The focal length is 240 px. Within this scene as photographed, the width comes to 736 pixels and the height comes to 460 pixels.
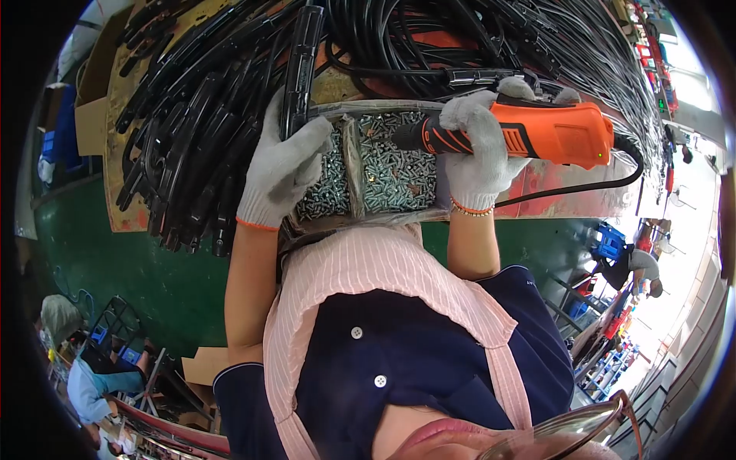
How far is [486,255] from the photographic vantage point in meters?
0.30

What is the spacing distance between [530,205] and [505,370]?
0.45 meters

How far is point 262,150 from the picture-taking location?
0.709 feet

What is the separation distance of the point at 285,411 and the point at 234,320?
0.16 meters

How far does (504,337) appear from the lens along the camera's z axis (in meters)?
0.17

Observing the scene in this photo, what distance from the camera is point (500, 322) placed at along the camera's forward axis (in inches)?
7.66

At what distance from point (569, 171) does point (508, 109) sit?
21.77 inches

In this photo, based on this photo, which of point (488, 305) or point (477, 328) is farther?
point (488, 305)

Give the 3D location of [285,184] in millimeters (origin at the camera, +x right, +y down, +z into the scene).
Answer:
(-95, -43, 226)

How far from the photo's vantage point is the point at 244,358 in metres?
0.24

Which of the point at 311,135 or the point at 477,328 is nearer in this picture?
the point at 477,328

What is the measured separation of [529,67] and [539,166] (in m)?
0.24

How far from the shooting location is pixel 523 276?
30.0cm

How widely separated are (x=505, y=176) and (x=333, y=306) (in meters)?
0.19

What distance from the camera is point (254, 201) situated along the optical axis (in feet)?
0.72

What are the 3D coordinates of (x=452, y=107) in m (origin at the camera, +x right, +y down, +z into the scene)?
(0.064, -0.104, 0.180)

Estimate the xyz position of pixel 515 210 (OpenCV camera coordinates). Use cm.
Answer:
(31.0, -3.9, 47.2)

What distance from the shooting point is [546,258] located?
1713 mm

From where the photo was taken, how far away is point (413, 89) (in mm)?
294

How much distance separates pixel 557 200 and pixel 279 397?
71.4 centimetres
